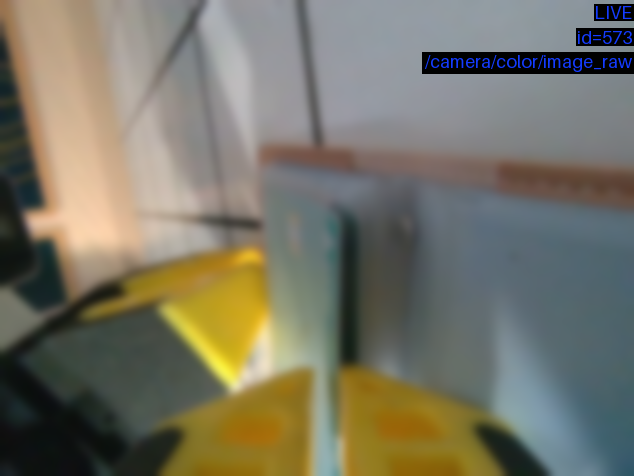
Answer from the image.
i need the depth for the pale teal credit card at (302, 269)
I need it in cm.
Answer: 10.0
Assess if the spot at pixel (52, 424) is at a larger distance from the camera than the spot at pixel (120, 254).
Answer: no
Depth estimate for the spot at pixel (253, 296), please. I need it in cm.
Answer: 13.7
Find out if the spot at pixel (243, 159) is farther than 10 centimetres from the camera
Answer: yes
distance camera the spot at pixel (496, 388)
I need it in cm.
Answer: 7.4
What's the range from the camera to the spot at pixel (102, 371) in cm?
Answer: 11.7
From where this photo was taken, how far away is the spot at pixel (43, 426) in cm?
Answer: 12.1
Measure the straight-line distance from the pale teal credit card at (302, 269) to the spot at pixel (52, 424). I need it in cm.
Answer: 9.7
